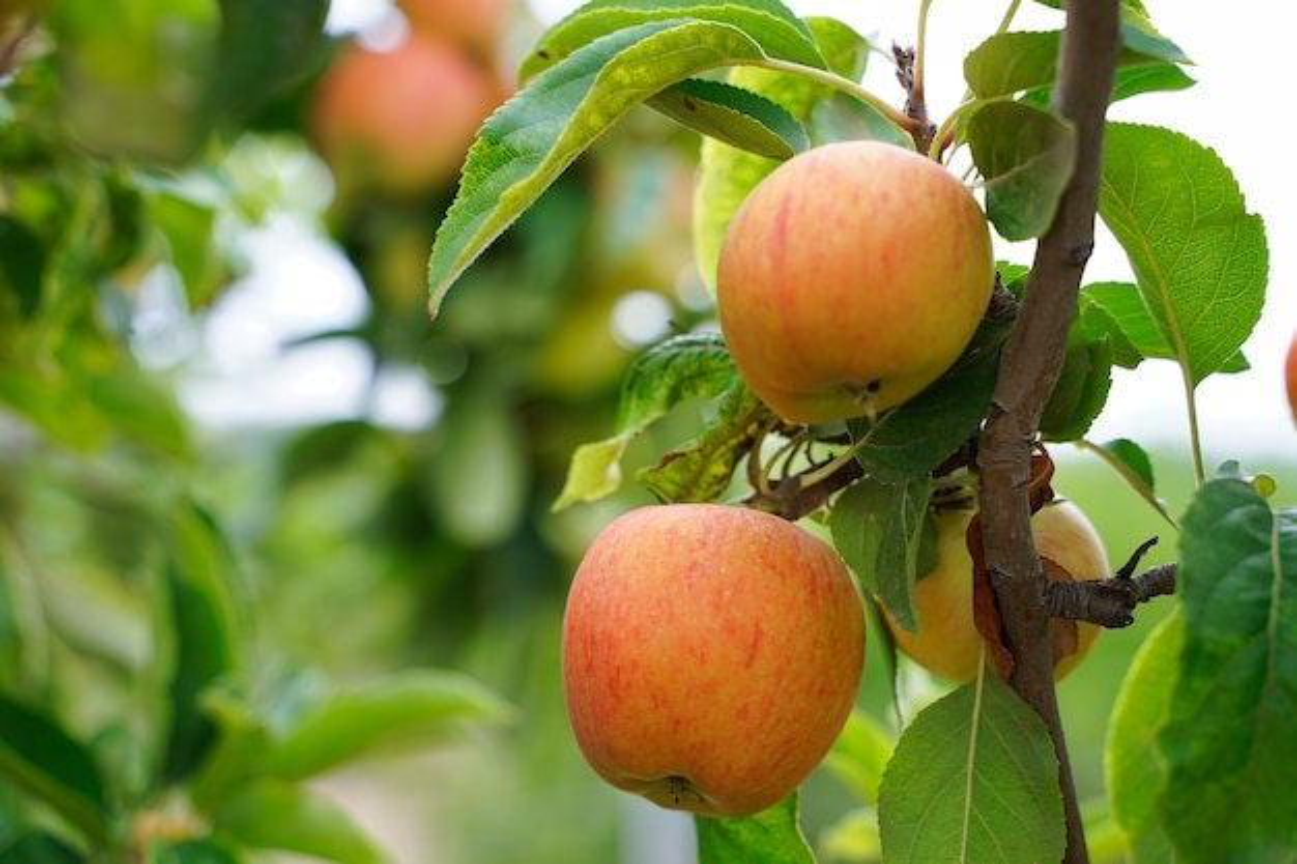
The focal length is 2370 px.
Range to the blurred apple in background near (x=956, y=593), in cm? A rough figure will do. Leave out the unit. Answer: 61
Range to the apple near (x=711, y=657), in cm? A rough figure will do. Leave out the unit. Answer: 57
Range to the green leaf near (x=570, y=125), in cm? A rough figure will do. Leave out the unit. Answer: 54
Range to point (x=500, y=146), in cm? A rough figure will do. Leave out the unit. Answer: 55
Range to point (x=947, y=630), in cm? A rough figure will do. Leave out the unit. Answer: 61
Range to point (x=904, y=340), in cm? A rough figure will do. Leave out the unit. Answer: 52
